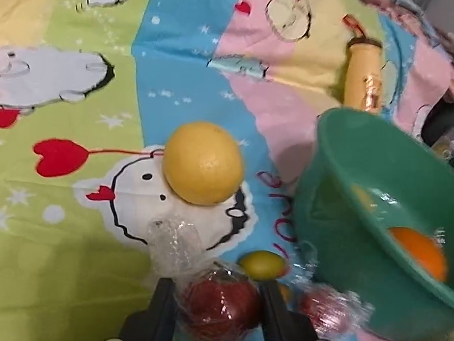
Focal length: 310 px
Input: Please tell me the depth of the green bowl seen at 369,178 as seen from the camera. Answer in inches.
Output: Approximately 11.6 inches.
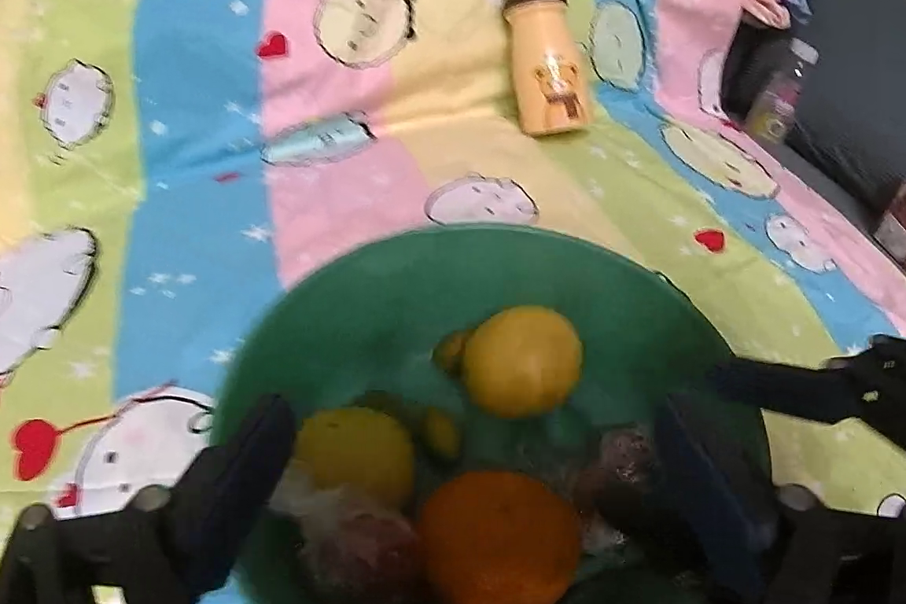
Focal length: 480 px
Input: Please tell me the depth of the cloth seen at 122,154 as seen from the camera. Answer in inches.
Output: Approximately 13.2 inches.
